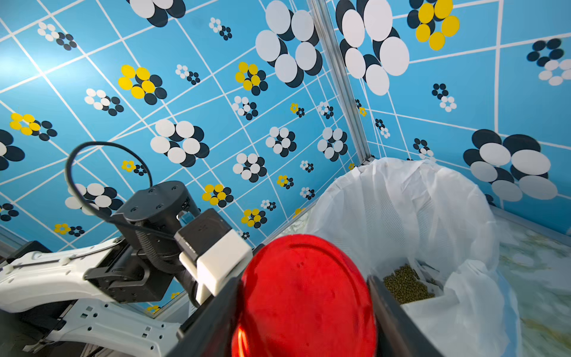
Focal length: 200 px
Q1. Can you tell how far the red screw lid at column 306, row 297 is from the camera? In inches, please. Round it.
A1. about 3 in

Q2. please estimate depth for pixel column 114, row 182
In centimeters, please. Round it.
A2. about 54 cm

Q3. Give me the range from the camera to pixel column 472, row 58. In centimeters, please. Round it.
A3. about 37 cm

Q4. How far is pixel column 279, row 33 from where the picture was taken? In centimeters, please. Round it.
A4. about 59 cm

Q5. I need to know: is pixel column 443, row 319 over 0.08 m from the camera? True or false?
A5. true

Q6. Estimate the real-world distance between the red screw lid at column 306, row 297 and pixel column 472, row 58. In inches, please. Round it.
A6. about 20 in

